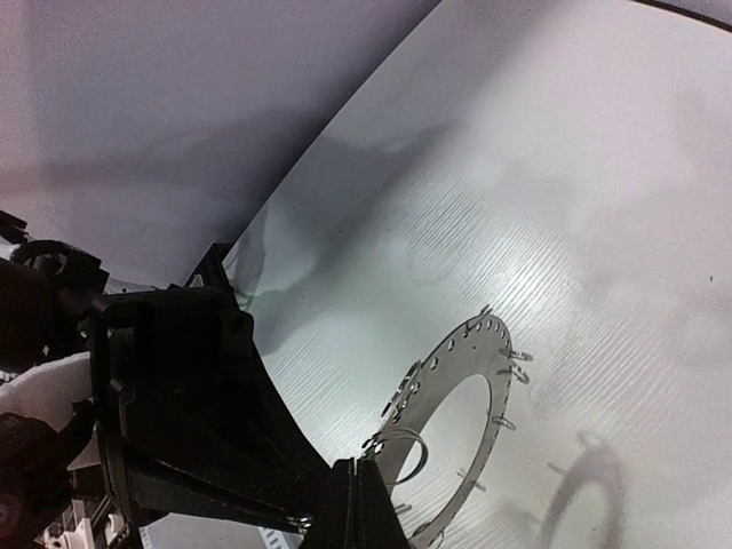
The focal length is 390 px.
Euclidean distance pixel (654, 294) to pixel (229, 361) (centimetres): 31.2
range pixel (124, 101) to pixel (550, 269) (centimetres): 62.1
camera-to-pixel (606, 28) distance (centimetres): 35.1
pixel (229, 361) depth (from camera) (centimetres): 15.9
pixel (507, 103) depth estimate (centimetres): 41.4
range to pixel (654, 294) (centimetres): 25.4
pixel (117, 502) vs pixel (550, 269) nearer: pixel (117, 502)
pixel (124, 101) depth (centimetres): 49.5
